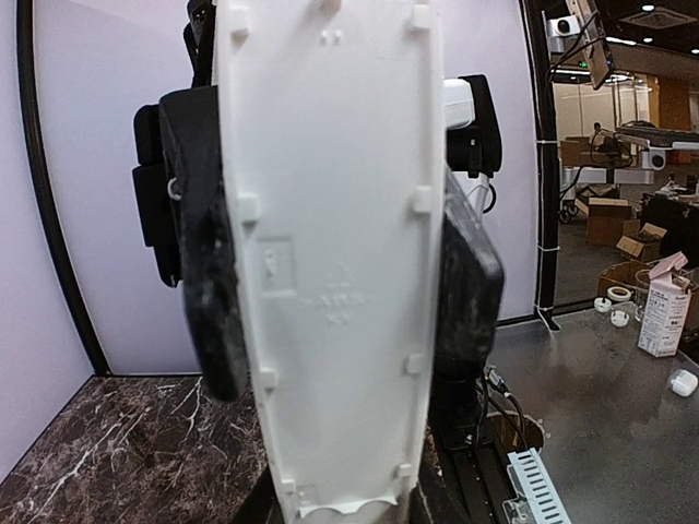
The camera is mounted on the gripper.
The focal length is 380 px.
The spot at pixel [571, 287] and the spot at pixel [128, 182]: which one is nearer to the camera? -> the spot at pixel [128, 182]
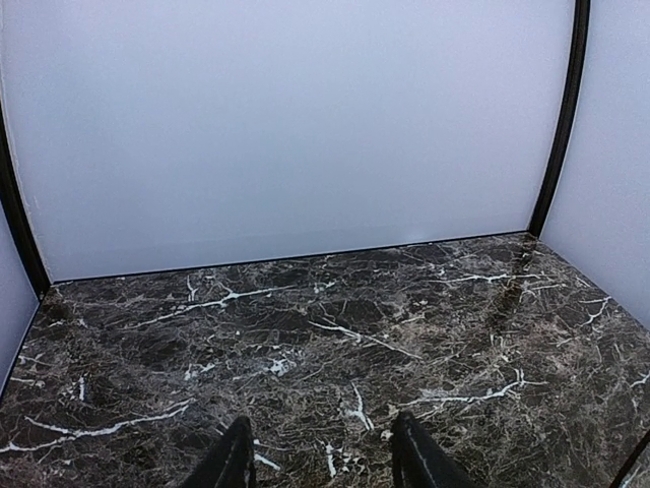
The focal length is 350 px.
The spot at pixel [365, 237] and the spot at pixel [374, 80]: which one is nearer to the camera? -> the spot at pixel [374, 80]
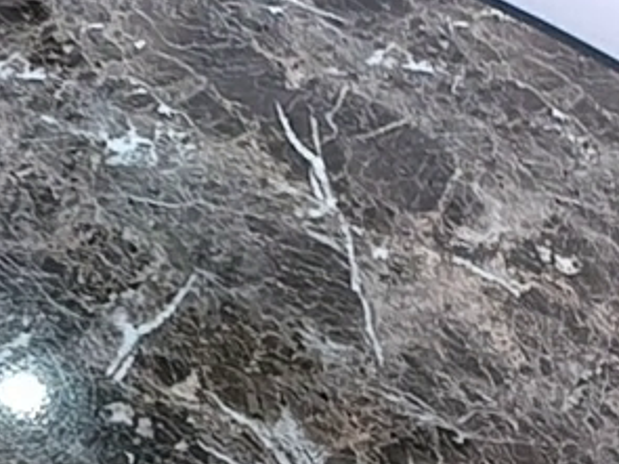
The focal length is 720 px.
The spot at pixel [147, 420] and the spot at pixel [408, 49]: which one is nearer to the camera? -> the spot at pixel [147, 420]
